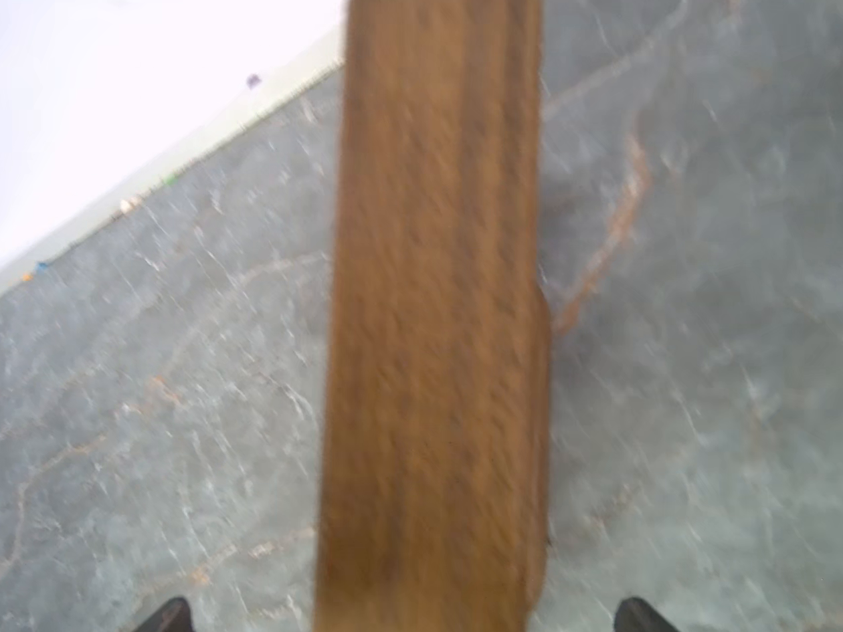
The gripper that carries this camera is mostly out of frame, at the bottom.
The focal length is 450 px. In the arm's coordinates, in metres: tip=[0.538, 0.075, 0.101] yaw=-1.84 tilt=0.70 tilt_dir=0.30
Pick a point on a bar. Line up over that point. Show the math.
Bar: at (429, 398)
Going straight down, the gripper lands at: (494, 539)
Gap right in the image ≈ 0.006 m (measured parallel to the ground, though from here the point appears left of the landing spot)
Gap up in the image ≈ 0.044 m
Image right, in the arm's axes = (cos(yaw), sin(yaw)) = (cos(-1.84), sin(-1.84)) = (-0.266, -0.964)
Image up, in the arm's axes = (-sin(yaw), cos(yaw)) = (0.964, -0.266)
Move = gap right × image right + gap up × image up = 0.006 × (-0.266, -0.964) + 0.044 × (0.964, -0.266) = (0.041, -0.017) m
New position = tip + move = (0.538, 0.075) + (0.041, -0.017) = (0.579, 0.058) m
Distance to move = √(0.041² + (-0.017)²) = 0.044 m
Lined up before the move (within 0.02 m)? 0.044 ≥ 0.02, so no
